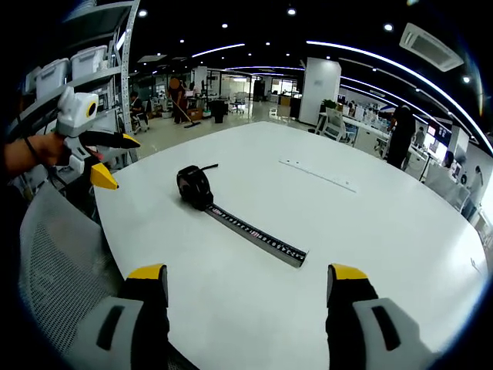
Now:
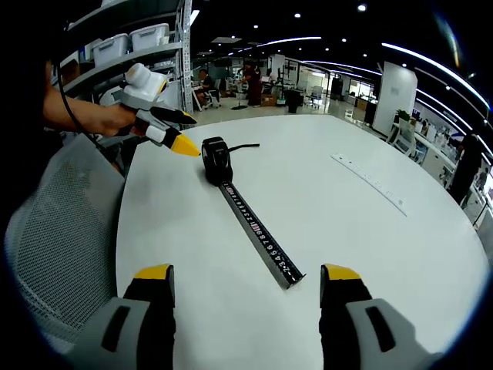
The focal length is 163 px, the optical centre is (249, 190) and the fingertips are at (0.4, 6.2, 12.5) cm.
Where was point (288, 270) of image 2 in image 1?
[295, 254]
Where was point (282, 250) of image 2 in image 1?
[284, 243]
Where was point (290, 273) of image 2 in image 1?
[297, 255]
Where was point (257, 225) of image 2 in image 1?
[255, 232]
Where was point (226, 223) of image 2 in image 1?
[228, 239]
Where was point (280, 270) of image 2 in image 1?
[290, 256]
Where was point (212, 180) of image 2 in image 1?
[197, 207]
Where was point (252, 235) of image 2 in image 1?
[255, 240]
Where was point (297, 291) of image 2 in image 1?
[306, 266]
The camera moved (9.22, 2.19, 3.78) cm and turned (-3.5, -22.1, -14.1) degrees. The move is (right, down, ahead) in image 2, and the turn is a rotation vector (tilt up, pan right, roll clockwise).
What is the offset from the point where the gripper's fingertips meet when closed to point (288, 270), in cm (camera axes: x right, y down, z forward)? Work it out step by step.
Match in image 1: (295, 254)
Lens distortion: significant, but it mostly cancels in the depth
With the camera's turn undone = (295, 254) rotated by (3.5, 22.1, 14.1) degrees = (352, 273)
Shift in x = 352 - 288 = 64 px
Pixels from centre = 352 - 249 = 103 px
Depth = (focal length * move right - pixels from centre * move ahead) / shift = (163 * 9.22 - 103 * 3.78) / 64 = (1502.86 - 389.34) / 64 = 1113.52 / 64 = 17.4 cm
Right of the camera: about 4.6 cm
Down from the camera: about 9.7 cm
Offset = (right, down, depth) - fingertips = (4.6, 9.7, 17.4) - (0.4, 6.2, 12.5) = (4.2, 3.5, 4.9) cm
Between the fingers? no
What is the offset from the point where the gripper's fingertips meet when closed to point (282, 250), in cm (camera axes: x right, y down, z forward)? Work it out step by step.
Match in image 1: (284, 243)
Lens distortion: small
With the camera's turn undone = (284, 243) rotated by (3.5, 22.1, 14.1) degrees = (341, 256)
Shift in x = 341 - 282 = 59 px
Pixels from centre = 341 - 249 = 92 px
Depth = (focal length * move right - pixels from centre * move ahead) / shift = (163 * 9.22 - 92 * 3.78) / 59 = (1502.86 - 347.76) / 59 = 1155.1 / 59 = 19.6 cm
Right of the camera: about 4.2 cm
Down from the camera: about 7.6 cm
Offset = (right, down, depth) - fingertips = (4.2, 7.6, 19.6) - (0.4, 6.2, 12.5) = (3.8, 1.4, 7.1) cm
Between the fingers? no
